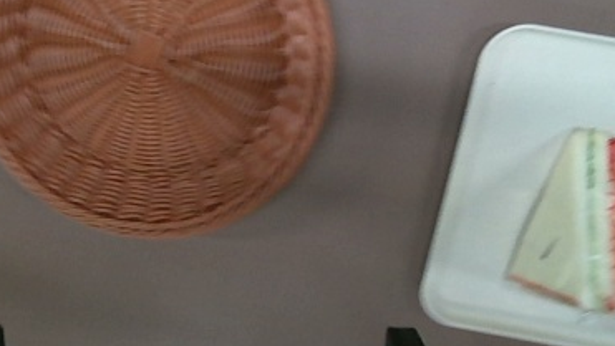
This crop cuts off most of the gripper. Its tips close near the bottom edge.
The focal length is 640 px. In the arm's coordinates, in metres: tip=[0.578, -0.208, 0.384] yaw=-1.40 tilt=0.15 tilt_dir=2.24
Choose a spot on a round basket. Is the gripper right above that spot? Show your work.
Round basket: pixel (146, 30)
Where the gripper would land: (288, 92)
Offset right in the image ≈ -0.114 m
Offset up in the image ≈ 0.048 m
Image right, in the arm's axes = (cos(yaw), sin(yaw)) = (cos(-1.40), sin(-1.40)) = (0.170, -0.985)
Image up, in the arm's axes = (-sin(yaw), cos(yaw)) = (0.985, 0.170)
Move = offset right × image right + offset up × image up = -0.114 × (0.170, -0.985) + 0.048 × (0.985, 0.170) = (0.028, 0.120) m
New position = tip + move = (0.578, -0.208) + (0.028, 0.120) = (0.606, -0.088) m
Length of the move = √(0.028² + 0.120²) = 0.123 m
Lined up (within 0.02 m)? 0.123 ≥ 0.02, so no
